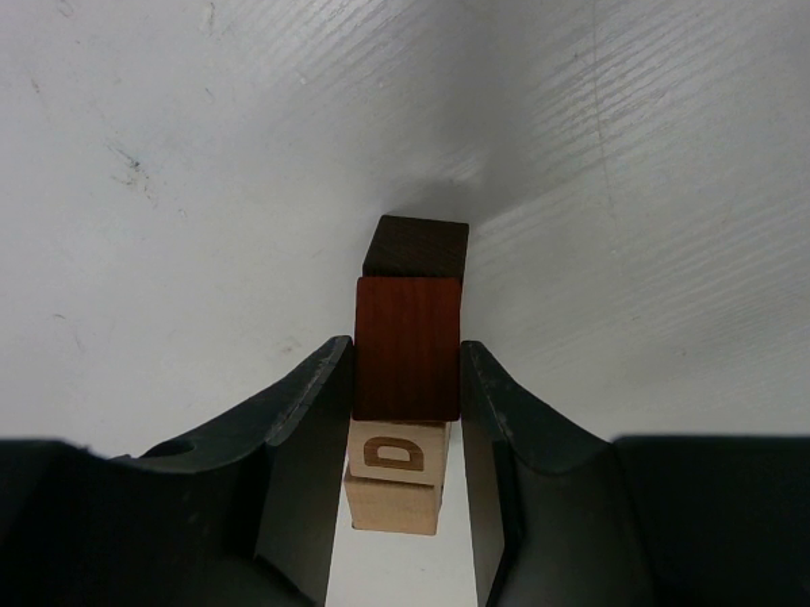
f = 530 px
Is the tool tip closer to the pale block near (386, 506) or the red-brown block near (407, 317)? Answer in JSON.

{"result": "red-brown block"}

